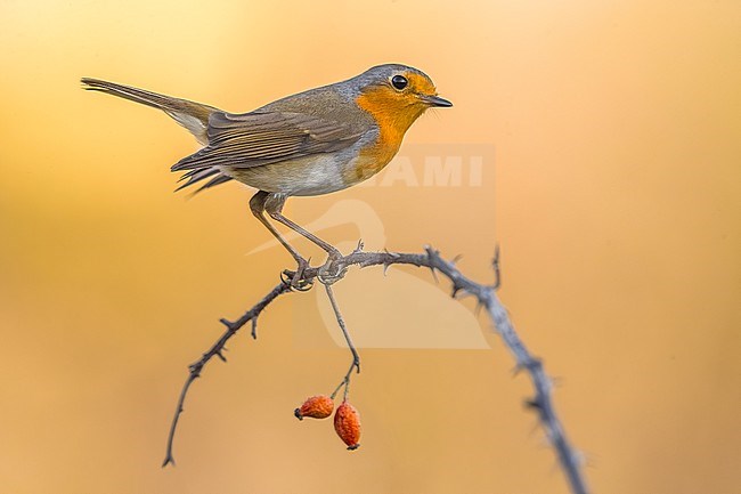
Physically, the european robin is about 0.130 m in length.
